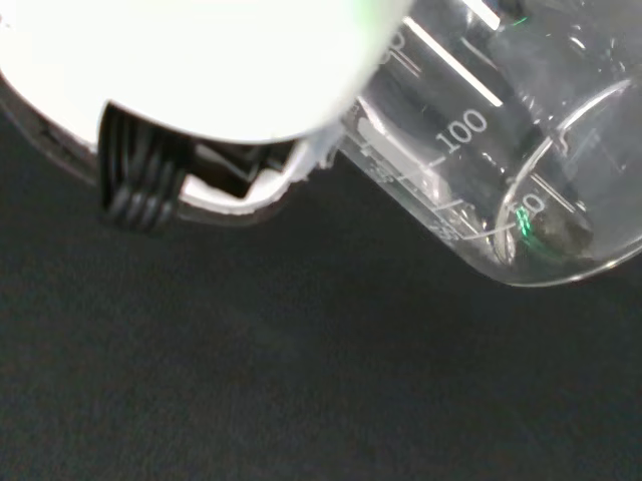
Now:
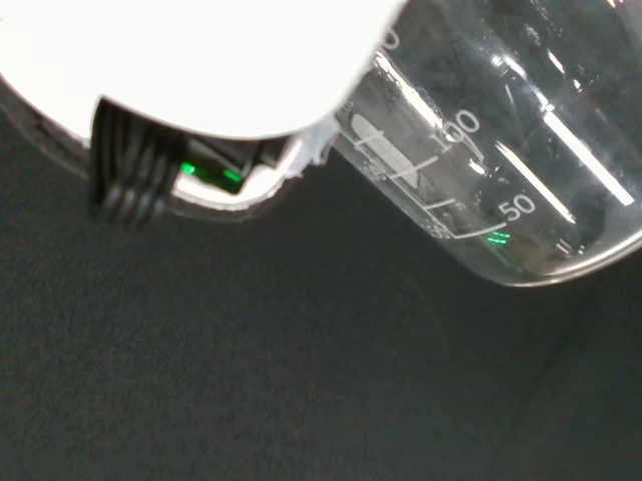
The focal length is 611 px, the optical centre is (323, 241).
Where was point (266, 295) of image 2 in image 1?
[301, 404]
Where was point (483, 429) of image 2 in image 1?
out of view
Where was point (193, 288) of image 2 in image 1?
[212, 397]
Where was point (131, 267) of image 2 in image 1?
[142, 373]
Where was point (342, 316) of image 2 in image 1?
[402, 432]
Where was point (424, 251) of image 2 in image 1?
[503, 343]
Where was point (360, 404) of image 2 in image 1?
out of view
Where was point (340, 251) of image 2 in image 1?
[389, 346]
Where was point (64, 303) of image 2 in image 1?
[69, 417]
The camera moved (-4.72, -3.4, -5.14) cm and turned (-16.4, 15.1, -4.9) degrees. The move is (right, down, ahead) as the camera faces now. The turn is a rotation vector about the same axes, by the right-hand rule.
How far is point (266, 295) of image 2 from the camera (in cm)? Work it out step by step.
Match in image 1: (301, 404)
Lens distortion: small
With the camera's turn undone = (301, 404) rotated by (16.4, -15.1, 4.9) degrees = (130, 218)
Disparity in x = 130 − 266 = -136 px
Pixels from centre = 130 − 323 = -193 px
Depth = (focal length × move right − pixels from centre × move ahead) / disparity = (611 × (-4.72) − (-193) × (-5.14)) / (-136) = (-2883.92 − 992.02) / (-136) = -3875.94 / (-136) = 28.5 cm
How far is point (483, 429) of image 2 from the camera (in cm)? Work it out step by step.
Match in image 1: out of view, so can't triangulate
Depth ≈ 34.5 cm
